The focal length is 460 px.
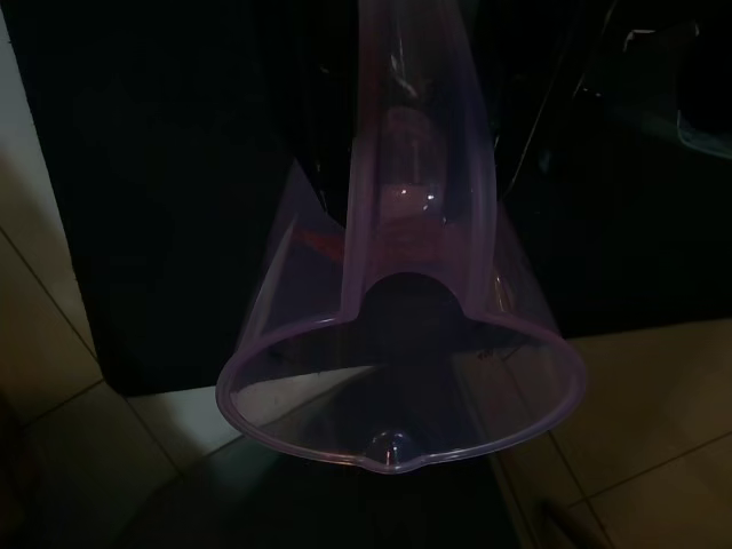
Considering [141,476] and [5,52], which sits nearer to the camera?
[5,52]

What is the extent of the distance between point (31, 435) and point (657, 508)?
1127mm

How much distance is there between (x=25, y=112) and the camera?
2.077 ft

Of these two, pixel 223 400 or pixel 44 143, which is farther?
pixel 44 143

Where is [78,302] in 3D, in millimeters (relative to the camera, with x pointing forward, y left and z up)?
(694, 449, -30)

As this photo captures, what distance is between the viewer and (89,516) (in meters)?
0.836

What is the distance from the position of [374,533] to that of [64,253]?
0.624 metres

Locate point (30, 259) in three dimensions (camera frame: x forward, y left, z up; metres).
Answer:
(0.679, 0.514, 0.037)

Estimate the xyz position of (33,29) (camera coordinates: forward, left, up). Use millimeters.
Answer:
(613, 459, 351)

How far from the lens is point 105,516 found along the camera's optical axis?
2.726 feet

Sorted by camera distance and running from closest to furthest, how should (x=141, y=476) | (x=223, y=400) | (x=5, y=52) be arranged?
1. (x=223, y=400)
2. (x=5, y=52)
3. (x=141, y=476)

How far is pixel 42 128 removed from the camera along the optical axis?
2.093 ft

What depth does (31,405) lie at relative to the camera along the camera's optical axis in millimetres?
763

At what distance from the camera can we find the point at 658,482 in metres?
0.793

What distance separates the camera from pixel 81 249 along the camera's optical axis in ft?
2.211

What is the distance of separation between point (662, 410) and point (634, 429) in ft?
0.194

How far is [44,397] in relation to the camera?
755 millimetres

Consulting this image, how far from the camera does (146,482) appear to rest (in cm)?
79.9

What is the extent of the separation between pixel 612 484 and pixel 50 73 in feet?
3.637

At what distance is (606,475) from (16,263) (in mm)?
1035

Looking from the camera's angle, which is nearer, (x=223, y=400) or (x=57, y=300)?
(x=223, y=400)

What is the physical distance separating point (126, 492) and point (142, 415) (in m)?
0.178

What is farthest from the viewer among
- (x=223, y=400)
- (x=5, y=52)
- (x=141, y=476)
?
(x=141, y=476)
